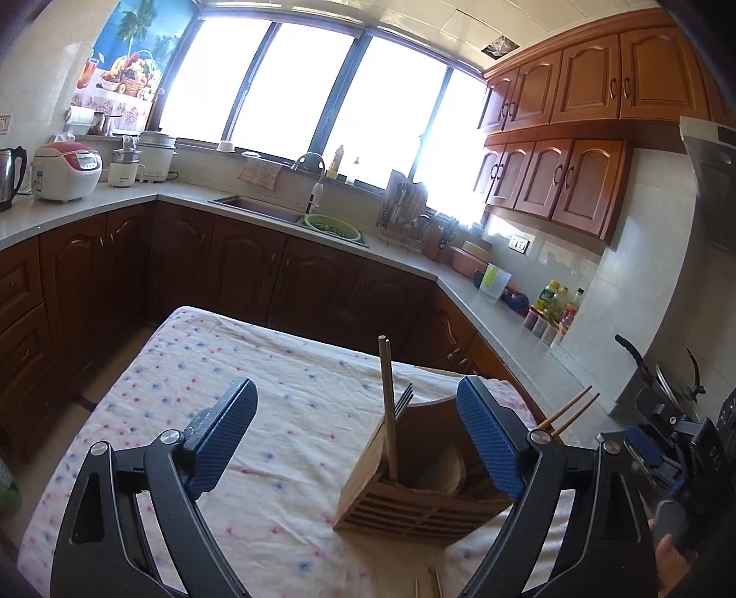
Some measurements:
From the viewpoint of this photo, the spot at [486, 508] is 0.187 meters away.
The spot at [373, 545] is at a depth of 0.217 meters.
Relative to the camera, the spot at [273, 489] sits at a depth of 0.250 meters.
